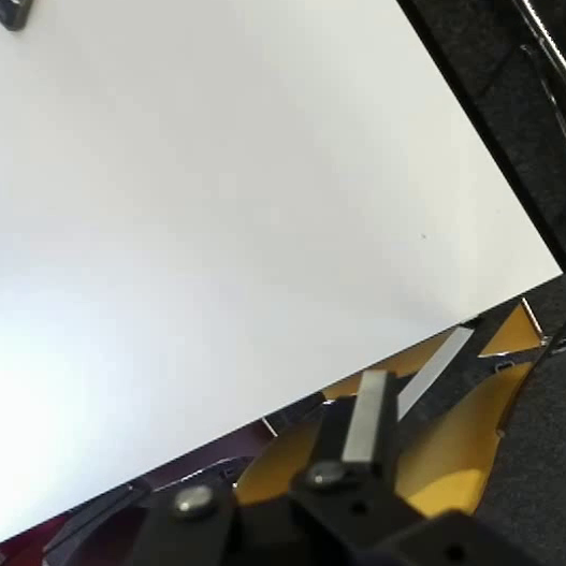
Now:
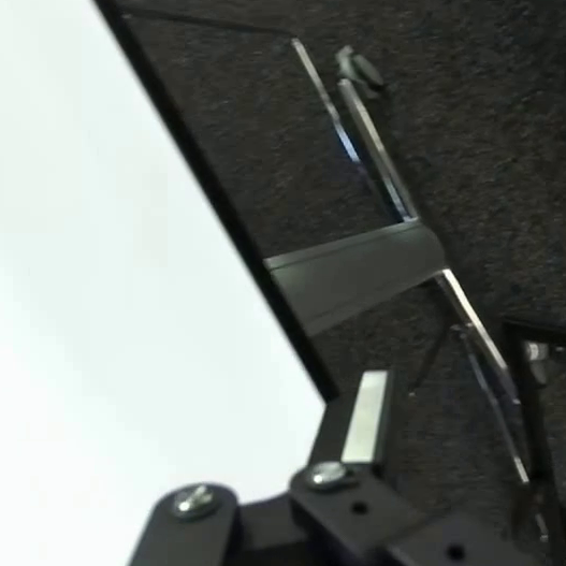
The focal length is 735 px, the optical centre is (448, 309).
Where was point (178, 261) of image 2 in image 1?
out of view
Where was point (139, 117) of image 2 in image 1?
out of view
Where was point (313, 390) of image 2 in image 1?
out of view
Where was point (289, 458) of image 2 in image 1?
[370, 52]
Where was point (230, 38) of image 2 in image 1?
out of view
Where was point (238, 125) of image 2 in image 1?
out of view
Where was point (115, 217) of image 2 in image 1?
out of view
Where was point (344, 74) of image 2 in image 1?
out of view
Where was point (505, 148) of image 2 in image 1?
out of view
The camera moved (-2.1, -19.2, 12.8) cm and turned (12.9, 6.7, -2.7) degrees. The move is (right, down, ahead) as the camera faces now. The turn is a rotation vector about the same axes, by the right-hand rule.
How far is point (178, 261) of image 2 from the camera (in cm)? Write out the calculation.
In image 1: out of view, so can't triangulate
Depth by eye ≈ 53.2 cm
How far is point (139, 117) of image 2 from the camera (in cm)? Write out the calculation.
In image 1: out of view, so can't triangulate
Depth by eye ≈ 51.6 cm
